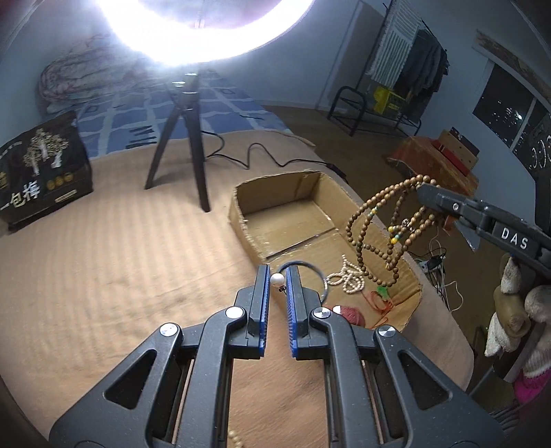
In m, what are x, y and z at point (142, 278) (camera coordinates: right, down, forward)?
(-0.162, 0.074, 0.213)

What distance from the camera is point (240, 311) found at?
75 mm

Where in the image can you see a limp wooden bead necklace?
(389,237)

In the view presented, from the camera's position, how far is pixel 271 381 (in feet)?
0.57

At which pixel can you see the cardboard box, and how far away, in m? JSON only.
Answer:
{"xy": [286, 192], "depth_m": 0.338}

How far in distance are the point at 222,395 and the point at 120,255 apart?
10.46 inches

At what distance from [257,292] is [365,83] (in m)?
2.44

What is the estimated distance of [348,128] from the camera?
5.642 ft

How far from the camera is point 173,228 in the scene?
275 millimetres

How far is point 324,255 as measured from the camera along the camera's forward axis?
0.30m

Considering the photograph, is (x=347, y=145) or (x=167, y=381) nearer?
(x=167, y=381)

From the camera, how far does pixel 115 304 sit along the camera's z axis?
0.18 meters

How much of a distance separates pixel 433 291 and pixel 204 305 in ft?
1.35

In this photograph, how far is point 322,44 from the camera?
134.6 centimetres

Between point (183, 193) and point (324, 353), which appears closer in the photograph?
point (324, 353)

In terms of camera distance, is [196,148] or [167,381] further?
[196,148]

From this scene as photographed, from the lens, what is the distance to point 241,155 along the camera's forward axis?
429mm

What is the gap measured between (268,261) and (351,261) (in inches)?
5.16

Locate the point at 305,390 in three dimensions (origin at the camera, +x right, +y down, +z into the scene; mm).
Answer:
(33, 190, 174)
